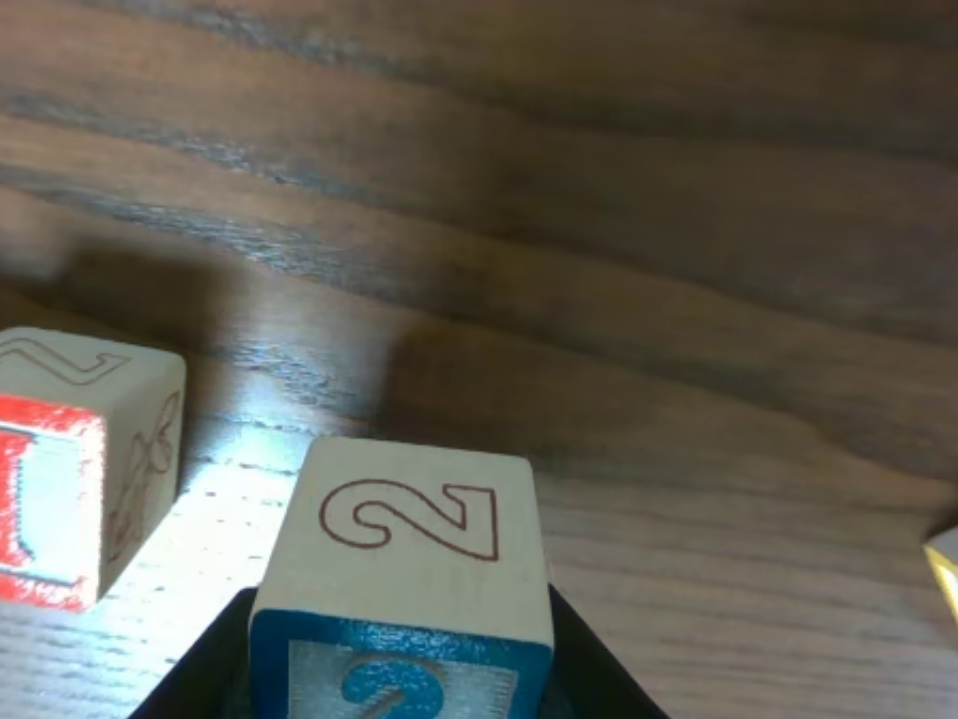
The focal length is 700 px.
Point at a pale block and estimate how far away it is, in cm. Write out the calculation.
Position in the image: (403, 621)
Edges: (255, 604), (548, 604)
Size in the image = 548 - 255 = 293 px
Real size ~ 3.1 cm
Depth = focal length * real size / size in the image = 700 * 3.1 / 293 = 7.4 cm
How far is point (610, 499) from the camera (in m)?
0.117
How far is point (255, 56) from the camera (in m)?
0.103
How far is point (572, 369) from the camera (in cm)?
11.1
